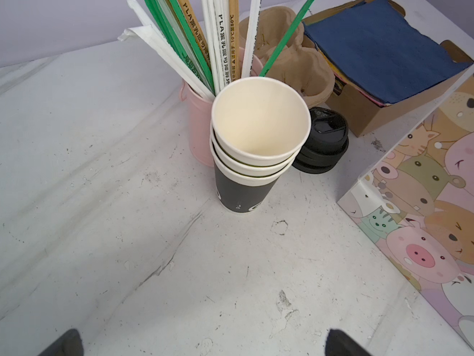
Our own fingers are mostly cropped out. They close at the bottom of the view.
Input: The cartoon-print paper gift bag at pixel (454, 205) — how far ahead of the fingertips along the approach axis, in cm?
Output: ~12.6cm
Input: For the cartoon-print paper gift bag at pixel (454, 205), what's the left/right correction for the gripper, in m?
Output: right by 0.215m
